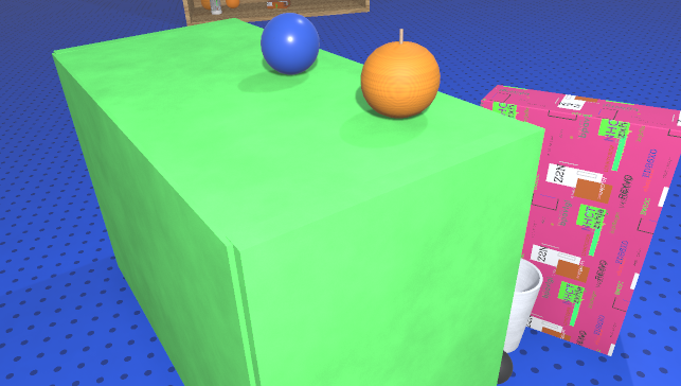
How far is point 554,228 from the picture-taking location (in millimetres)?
587

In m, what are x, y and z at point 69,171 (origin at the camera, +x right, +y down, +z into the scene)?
(-0.561, -0.045, 1.072)

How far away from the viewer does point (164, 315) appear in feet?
1.791

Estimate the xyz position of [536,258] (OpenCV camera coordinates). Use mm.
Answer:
(224, 75, 615)

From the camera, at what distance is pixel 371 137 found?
38.8 cm

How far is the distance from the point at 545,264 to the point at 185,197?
1.464 feet

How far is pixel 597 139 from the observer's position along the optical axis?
52.2 centimetres

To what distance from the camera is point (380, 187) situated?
32.4 cm

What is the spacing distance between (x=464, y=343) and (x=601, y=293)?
0.751 feet

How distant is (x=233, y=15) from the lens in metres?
2.250

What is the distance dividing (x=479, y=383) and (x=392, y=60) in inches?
12.35

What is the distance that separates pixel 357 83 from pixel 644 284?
511mm

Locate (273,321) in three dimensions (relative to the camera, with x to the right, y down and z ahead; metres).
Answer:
(-0.039, 0.075, 0.305)

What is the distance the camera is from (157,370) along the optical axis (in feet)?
2.014

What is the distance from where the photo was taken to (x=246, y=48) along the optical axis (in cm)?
61.4

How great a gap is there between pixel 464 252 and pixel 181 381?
1.262ft

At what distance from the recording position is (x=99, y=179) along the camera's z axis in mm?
641
